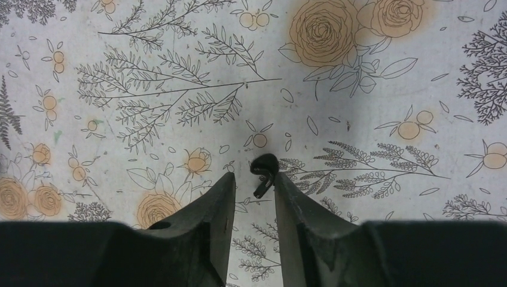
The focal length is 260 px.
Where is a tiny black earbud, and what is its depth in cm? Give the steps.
Pixel: (265, 163)
Opposite edges: (262, 154), (267, 189)
Size in pixels = √((267 - 262)² + (189 - 154)²) = 35 px
Actual size ≈ 2.4 cm
Depth = focal length × actual size / size in pixels = 260 × 2.4 / 35 = 17.8 cm
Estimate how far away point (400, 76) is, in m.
0.15
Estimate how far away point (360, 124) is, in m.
0.16
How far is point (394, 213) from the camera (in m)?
0.16
